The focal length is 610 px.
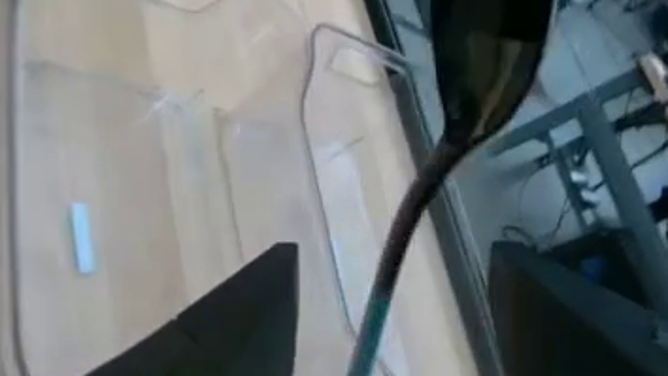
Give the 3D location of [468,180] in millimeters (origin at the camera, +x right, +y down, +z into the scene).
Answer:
(608, -37, 2762)

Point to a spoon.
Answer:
(368, 337)

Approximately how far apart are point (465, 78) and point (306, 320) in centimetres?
34.0

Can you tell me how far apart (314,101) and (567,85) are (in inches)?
146.85

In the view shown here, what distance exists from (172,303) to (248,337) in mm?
291

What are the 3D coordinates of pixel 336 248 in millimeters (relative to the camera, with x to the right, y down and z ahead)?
(2, 46, 472)

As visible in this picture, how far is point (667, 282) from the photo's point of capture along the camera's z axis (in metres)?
2.35

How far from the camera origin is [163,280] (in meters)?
0.35

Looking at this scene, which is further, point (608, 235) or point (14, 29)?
point (608, 235)

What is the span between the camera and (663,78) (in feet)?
7.91

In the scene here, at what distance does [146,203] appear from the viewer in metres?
0.36

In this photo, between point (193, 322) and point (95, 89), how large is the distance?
1.064 ft

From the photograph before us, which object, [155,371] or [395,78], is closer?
[155,371]

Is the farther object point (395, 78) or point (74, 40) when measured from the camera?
point (395, 78)

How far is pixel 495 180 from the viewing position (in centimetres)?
295.4

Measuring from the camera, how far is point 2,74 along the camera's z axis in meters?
0.32

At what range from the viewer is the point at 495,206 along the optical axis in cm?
284.2

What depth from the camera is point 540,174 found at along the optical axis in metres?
2.97
